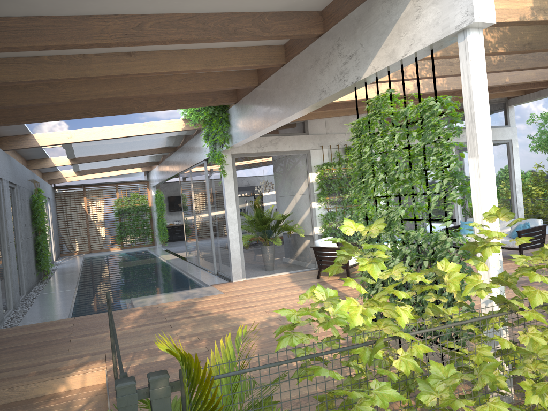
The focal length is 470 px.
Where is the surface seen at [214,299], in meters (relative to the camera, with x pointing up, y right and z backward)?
(-1.62, -1.02, -8.14)

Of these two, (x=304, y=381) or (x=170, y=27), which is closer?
(x=304, y=381)

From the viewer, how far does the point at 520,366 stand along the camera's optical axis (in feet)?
8.28

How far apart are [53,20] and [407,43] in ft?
10.4

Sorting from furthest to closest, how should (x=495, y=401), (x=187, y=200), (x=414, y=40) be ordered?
(x=187, y=200) → (x=414, y=40) → (x=495, y=401)

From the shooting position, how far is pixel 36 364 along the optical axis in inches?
212

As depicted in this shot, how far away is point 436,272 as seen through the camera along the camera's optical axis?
2815mm

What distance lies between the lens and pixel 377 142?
176 inches

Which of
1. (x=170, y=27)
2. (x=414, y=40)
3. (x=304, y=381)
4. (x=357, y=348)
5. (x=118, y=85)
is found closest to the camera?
(x=357, y=348)

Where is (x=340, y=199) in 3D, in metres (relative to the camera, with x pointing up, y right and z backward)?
(0.14, 1.49, -10.60)

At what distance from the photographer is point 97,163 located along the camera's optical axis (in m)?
16.7

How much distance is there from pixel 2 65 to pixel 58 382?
345 cm

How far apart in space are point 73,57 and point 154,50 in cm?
92

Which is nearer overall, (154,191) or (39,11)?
(39,11)

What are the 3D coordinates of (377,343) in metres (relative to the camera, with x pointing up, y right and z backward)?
(-0.69, 0.51, -2.35)

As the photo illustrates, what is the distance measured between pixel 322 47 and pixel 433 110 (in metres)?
1.94

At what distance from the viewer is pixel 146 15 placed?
462 centimetres

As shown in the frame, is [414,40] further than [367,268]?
Yes

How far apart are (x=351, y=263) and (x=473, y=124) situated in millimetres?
5834

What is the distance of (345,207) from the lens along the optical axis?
10.6 meters

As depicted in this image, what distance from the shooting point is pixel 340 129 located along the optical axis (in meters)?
10.8

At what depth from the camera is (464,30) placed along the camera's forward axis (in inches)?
134

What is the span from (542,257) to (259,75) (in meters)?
5.43
